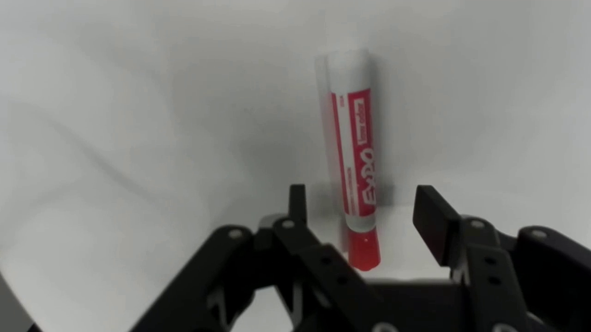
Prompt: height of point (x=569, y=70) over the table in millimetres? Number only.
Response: 0

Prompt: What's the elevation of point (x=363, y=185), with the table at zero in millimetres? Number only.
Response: 22

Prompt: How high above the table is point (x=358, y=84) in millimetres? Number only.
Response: 16

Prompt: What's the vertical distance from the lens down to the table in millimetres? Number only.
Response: 176

